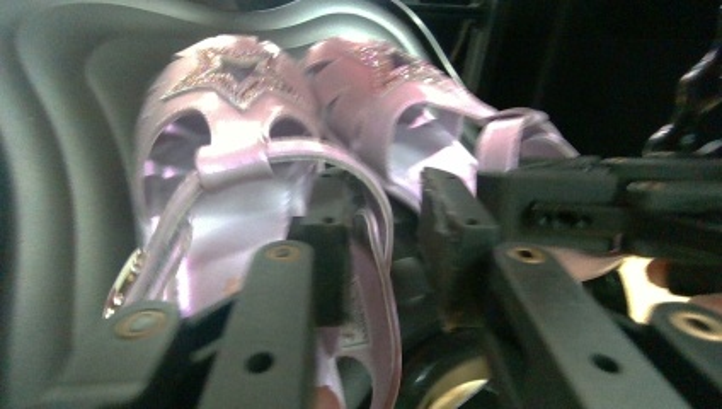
Q1. Give an estimate of the distance between the surface at (x=465, y=33) and the surface at (x=579, y=34).
(a) 23.8 centimetres
(b) 39.6 centimetres
A1. (b) 39.6 centimetres

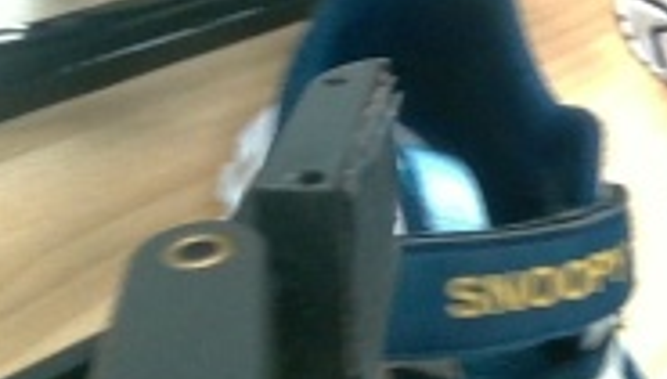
Q2. Give an estimate of the distance between the surface at (x=322, y=142) and the surface at (x=427, y=185).
(a) 5.4 centimetres
(b) 22.6 centimetres
(c) 11.0 centimetres
A2. (c) 11.0 centimetres

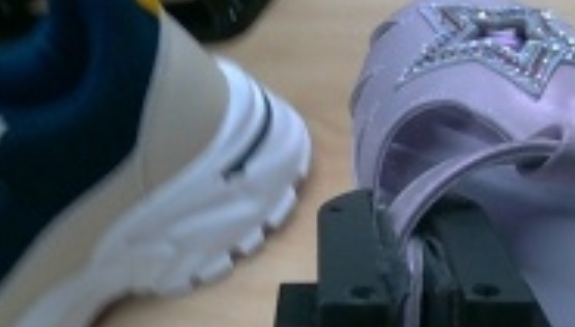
Q3. Give an estimate of the distance between the surface at (x=32, y=322) and the surface at (x=88, y=1).
(a) 10.1 centimetres
(b) 7.1 centimetres
(c) 5.0 centimetres
A3. (a) 10.1 centimetres

